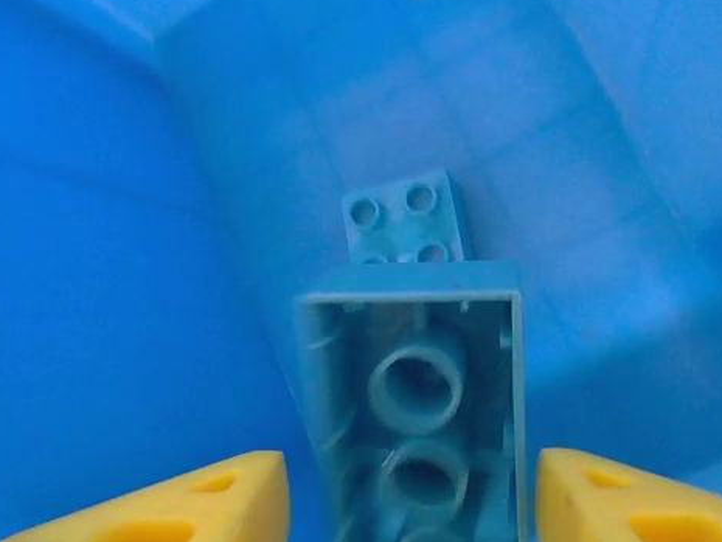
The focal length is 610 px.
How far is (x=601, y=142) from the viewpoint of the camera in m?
0.170

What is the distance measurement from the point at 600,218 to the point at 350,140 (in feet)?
0.266

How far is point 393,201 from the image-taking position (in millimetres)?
166

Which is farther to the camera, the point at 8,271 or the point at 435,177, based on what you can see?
the point at 435,177

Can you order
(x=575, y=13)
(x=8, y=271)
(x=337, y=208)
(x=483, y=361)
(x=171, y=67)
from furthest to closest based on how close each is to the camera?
(x=171, y=67) → (x=337, y=208) → (x=575, y=13) → (x=8, y=271) → (x=483, y=361)

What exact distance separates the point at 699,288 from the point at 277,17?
0.523ft

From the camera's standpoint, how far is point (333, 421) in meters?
0.099

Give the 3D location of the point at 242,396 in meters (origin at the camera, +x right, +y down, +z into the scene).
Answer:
(-0.032, 0.034, 0.170)

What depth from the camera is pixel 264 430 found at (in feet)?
0.563

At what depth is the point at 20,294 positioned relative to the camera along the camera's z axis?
0.119 meters

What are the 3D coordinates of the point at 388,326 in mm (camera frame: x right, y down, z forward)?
(5, 9, 99)

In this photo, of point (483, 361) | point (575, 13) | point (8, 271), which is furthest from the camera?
point (575, 13)

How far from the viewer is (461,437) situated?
10.1 cm

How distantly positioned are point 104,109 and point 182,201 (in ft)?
0.110

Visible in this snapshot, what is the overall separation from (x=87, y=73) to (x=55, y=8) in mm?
21

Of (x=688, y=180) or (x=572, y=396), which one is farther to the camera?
(x=572, y=396)

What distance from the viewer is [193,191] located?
7.84 inches

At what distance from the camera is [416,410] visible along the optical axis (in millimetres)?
97

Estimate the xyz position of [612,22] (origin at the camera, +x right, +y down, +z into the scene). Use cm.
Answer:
(6.0, -6.0, 14.0)

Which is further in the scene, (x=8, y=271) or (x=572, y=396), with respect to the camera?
(x=572, y=396)

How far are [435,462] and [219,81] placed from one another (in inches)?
6.43

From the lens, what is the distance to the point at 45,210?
0.446 feet
